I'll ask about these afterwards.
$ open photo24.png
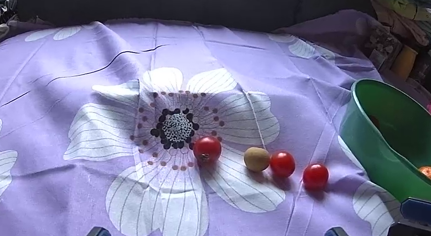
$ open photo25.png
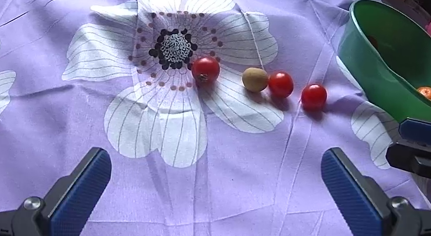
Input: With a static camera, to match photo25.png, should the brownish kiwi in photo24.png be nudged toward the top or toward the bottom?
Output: Toward the top.
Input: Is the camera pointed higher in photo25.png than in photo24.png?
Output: No.
